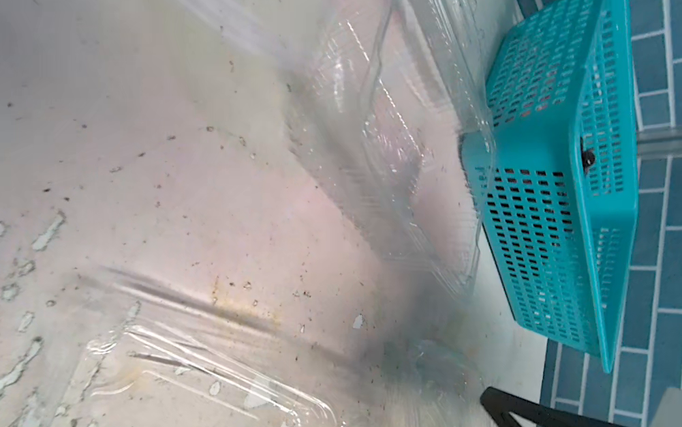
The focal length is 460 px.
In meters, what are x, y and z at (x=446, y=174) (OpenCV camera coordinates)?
(0.094, -0.029, 0.436)

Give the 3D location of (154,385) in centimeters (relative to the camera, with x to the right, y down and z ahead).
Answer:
(-8.5, 7.3, 19.3)

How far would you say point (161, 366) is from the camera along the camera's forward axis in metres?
0.20

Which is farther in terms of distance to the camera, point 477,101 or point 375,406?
point 477,101

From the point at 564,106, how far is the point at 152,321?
1.103 ft

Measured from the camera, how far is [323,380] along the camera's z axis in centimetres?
28.7

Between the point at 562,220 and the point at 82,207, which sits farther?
the point at 562,220

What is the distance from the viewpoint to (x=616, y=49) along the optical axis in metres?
0.54

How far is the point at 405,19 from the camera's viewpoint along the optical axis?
0.38 meters

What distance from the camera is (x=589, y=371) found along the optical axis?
0.75 m

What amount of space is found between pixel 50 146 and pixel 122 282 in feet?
0.18

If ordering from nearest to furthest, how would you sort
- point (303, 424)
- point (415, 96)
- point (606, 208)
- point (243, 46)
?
1. point (243, 46)
2. point (303, 424)
3. point (415, 96)
4. point (606, 208)

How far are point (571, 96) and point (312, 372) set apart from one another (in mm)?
278

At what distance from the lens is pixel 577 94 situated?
374 millimetres

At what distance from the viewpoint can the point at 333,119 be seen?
300 mm

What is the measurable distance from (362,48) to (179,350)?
0.22 meters

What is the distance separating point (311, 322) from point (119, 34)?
175 millimetres

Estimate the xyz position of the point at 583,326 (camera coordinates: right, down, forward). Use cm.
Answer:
(26.2, 11.9, 51.2)

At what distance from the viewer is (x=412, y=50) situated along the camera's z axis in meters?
0.38

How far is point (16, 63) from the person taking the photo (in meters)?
0.16

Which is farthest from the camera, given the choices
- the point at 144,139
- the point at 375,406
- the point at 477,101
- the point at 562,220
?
the point at 477,101

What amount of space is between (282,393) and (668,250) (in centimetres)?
73.8

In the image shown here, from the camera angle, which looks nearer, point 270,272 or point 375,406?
point 270,272
